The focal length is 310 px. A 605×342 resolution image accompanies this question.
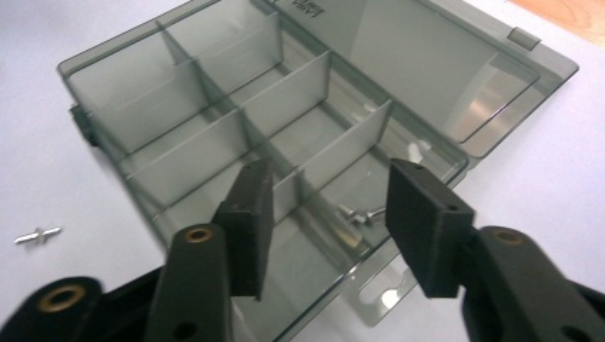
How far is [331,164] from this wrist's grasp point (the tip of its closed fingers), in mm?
55

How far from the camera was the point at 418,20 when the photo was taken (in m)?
0.25

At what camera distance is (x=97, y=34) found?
0.25m

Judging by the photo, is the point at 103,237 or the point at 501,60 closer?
the point at 103,237

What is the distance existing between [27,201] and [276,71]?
6.93 inches

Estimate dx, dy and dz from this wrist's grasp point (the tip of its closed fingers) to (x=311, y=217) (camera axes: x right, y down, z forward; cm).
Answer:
(-0.3, 1.9, 5.8)

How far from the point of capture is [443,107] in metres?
0.21

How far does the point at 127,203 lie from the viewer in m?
0.18

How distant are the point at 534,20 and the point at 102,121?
319 mm

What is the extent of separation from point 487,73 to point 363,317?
192mm

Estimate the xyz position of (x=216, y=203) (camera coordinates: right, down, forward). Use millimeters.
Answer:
(-49, 19, 179)

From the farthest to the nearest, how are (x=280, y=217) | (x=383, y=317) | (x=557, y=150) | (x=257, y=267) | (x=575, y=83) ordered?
(x=575, y=83) > (x=557, y=150) > (x=280, y=217) > (x=383, y=317) > (x=257, y=267)

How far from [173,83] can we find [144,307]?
149 millimetres

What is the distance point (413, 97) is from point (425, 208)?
0.16 meters

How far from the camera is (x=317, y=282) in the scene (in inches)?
6.20

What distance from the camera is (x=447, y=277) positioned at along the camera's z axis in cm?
7.4

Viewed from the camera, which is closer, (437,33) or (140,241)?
(140,241)

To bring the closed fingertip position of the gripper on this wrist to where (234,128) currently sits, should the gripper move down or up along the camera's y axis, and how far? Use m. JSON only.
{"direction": "up", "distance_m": 0.029}

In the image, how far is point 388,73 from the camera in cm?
22.4

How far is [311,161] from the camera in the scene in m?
0.14

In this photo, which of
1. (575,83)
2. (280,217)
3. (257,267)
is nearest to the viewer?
(257,267)

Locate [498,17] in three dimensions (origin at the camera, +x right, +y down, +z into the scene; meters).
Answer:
(0.159, -0.124, 0.249)

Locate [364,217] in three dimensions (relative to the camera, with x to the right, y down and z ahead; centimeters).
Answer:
(3.5, 2.6, 17.3)

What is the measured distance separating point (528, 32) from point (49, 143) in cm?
35.9

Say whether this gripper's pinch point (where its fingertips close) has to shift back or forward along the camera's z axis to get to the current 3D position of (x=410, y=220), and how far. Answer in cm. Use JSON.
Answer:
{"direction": "back", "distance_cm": 2.7}

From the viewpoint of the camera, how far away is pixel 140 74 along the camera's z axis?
8.29 inches

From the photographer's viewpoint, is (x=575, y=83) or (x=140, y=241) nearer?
(x=140, y=241)
